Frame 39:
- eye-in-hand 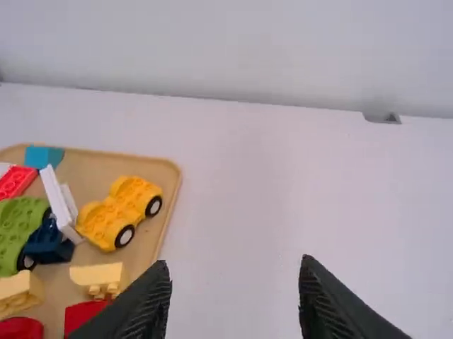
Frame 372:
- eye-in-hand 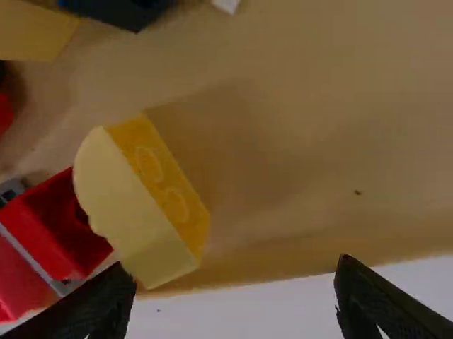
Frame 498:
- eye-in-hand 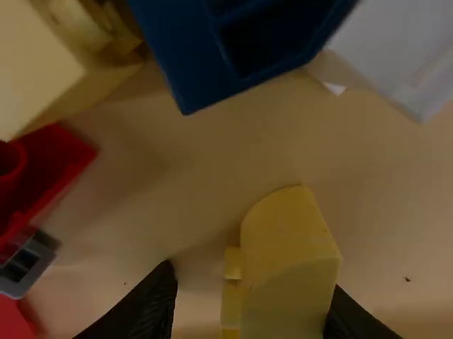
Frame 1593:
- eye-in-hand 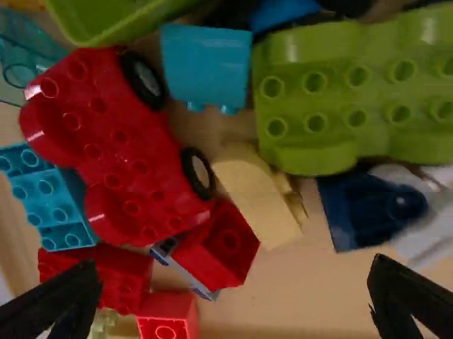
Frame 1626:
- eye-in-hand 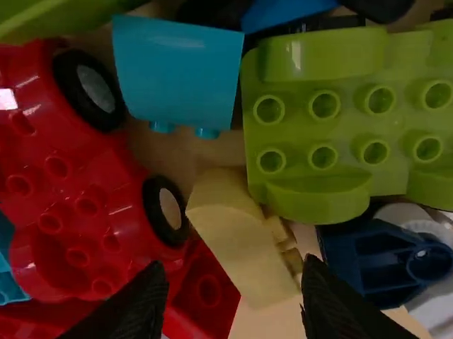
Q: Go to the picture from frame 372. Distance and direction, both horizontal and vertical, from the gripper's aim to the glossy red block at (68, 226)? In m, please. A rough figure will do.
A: Left by 0.05 m, then up by 0.02 m.
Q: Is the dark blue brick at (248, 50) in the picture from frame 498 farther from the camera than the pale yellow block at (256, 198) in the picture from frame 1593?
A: No.
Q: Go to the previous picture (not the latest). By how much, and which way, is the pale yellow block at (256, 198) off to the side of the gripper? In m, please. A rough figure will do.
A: Right by 0.01 m.
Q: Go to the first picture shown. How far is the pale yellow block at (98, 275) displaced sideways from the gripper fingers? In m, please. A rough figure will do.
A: Left by 0.13 m.
